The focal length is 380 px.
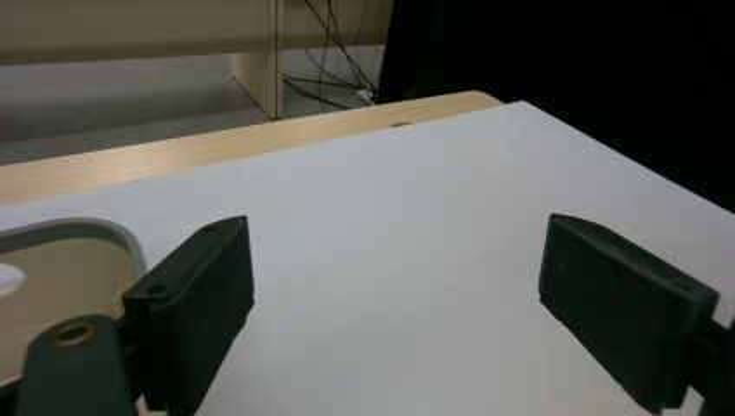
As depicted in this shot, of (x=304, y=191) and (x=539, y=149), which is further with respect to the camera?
(x=539, y=149)

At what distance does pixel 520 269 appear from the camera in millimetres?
340

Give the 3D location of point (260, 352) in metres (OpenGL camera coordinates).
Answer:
(-0.068, -0.095, -0.243)

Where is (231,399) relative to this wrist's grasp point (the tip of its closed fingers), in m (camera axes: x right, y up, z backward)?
(-0.089, -0.106, -0.106)

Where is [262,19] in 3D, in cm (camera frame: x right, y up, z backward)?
(-43.9, 80.1, -159.3)

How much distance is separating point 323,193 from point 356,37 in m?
1.578

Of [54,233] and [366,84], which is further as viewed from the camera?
[366,84]

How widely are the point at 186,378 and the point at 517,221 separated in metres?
0.383

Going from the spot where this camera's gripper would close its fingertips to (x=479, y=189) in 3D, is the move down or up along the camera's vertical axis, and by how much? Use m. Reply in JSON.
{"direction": "up", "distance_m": 0.027}

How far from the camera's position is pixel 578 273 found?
7.2 cm

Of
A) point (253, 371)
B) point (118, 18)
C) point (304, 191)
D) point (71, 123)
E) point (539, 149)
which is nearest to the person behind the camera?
point (253, 371)

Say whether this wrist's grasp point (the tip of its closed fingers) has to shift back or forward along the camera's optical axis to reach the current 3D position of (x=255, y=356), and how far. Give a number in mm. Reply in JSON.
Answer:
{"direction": "forward", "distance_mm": 129}

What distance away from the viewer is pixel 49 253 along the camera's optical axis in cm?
19.3

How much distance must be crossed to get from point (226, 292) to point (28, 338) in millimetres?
219

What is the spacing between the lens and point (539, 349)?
27.9 cm

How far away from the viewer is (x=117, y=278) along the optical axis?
0.211 m

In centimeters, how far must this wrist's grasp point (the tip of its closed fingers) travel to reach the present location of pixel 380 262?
21.3

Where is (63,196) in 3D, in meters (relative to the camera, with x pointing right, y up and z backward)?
(-0.266, 0.009, -0.327)

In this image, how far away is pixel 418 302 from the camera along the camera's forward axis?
29.5 cm

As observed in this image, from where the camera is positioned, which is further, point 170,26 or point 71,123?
point 71,123

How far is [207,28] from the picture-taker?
153.6 cm

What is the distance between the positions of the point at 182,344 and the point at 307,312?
0.709 feet

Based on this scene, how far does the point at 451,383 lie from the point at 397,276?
0.093 metres

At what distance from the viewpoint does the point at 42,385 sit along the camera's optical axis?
4.7 cm

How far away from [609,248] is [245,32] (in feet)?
5.908

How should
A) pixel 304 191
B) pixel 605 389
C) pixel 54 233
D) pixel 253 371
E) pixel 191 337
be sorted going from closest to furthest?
pixel 191 337 < pixel 54 233 < pixel 253 371 < pixel 605 389 < pixel 304 191

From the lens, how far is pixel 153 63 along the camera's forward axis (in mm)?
2196
